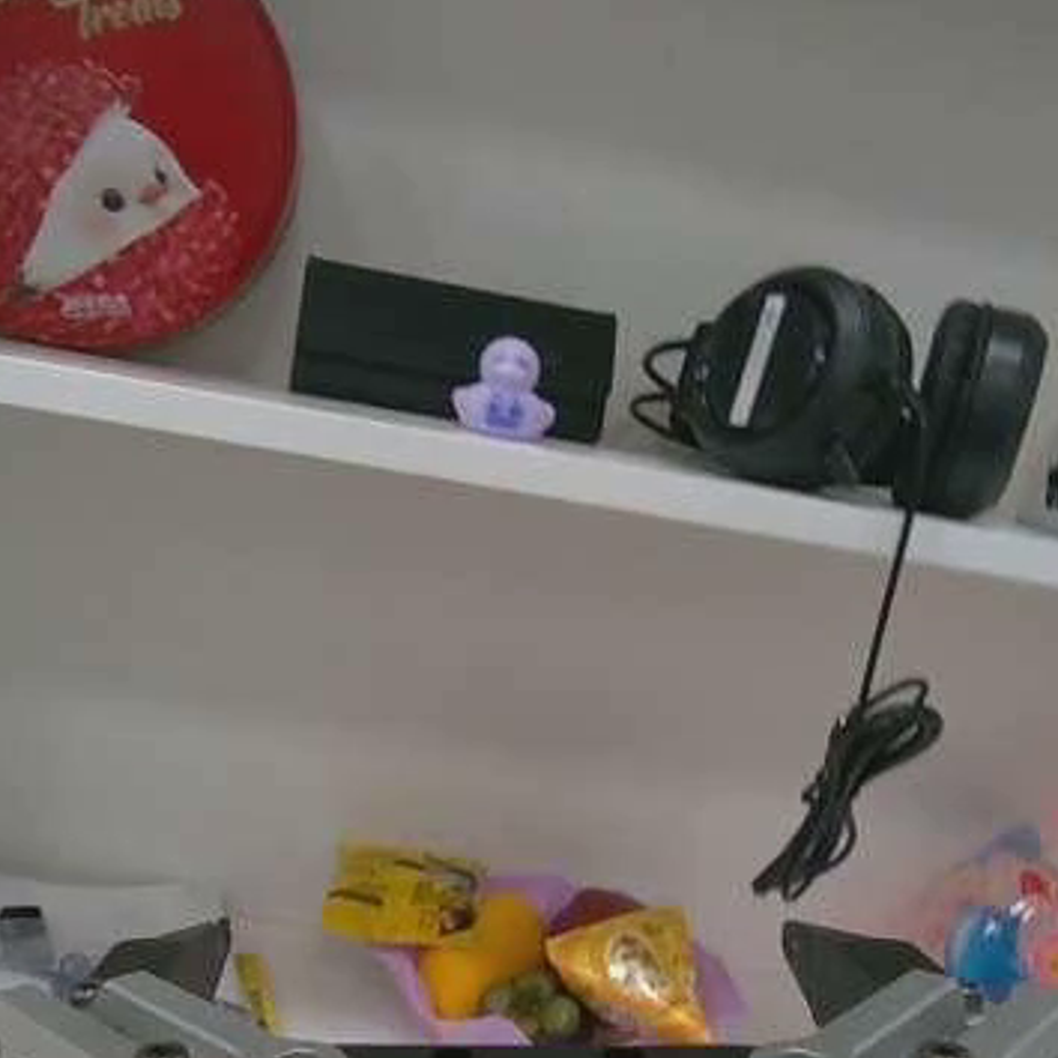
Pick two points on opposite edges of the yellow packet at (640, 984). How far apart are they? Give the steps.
Actual span ≈ 6.6 cm
Edges: (581, 997), (695, 972)
Span in the image = √((695 − 581)² + (997 − 972)²) = 117 px
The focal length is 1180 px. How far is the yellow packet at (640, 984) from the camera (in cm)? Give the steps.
Depth = focal length × actual span / span in the image = 1180 × 6.6 / 117 = 66.6 cm
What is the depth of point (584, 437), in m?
0.621
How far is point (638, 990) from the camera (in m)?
0.615
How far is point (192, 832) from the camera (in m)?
0.758
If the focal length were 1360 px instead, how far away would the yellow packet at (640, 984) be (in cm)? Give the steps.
Depth = focal length × actual span / span in the image = 1360 × 6.6 / 117 = 76.7 cm
